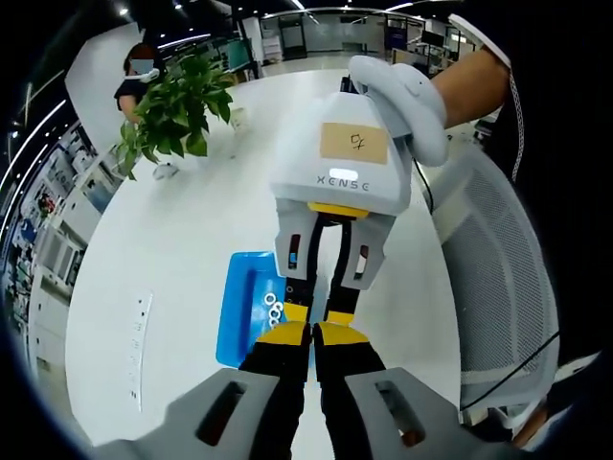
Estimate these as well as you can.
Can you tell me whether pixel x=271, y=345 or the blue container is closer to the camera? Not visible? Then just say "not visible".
Pixel x=271, y=345 is in front.
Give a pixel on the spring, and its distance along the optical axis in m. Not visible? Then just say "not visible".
not visible
